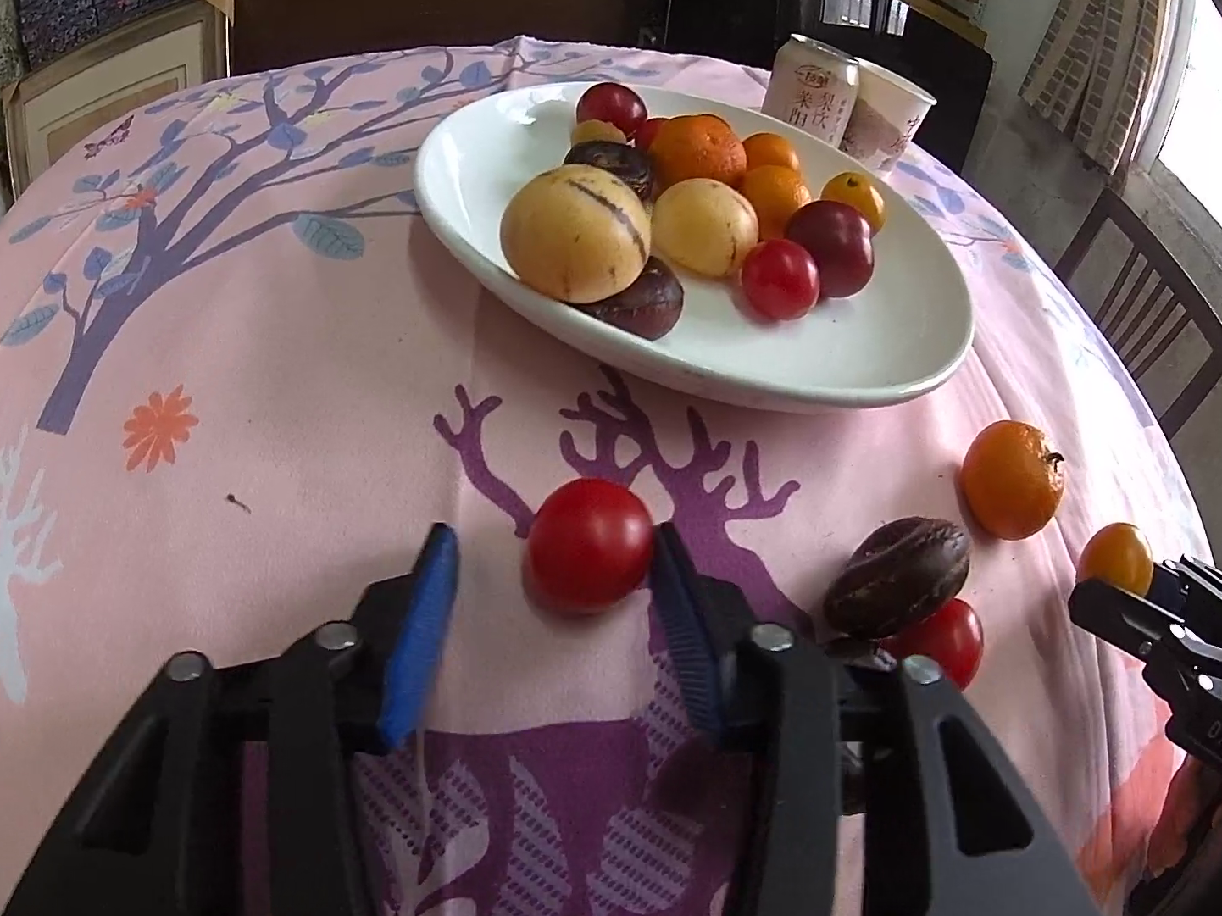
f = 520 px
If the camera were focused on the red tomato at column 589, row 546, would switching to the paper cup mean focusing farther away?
yes
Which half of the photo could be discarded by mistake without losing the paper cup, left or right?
left
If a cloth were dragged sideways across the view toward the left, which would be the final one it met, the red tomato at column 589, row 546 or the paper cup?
the red tomato
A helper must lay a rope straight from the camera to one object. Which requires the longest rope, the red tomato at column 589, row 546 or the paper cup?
the paper cup
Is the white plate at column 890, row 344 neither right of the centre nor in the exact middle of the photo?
no
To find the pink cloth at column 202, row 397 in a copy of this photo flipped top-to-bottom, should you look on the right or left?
left
